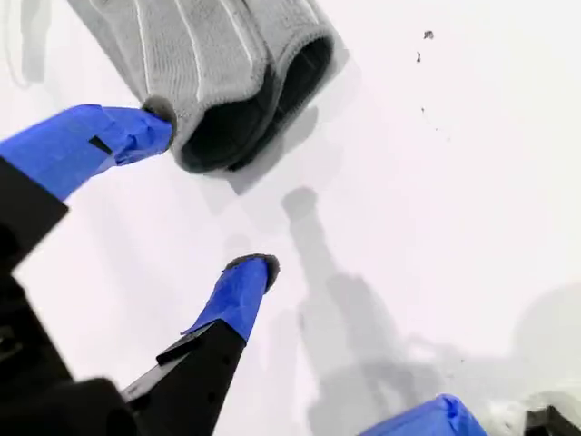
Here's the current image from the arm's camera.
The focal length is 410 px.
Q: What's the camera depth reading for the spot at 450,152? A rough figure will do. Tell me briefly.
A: It's about 16 cm away.
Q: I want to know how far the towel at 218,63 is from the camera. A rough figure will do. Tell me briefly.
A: That's 18 cm.
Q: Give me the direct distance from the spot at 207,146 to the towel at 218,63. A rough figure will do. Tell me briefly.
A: roughly 4 cm
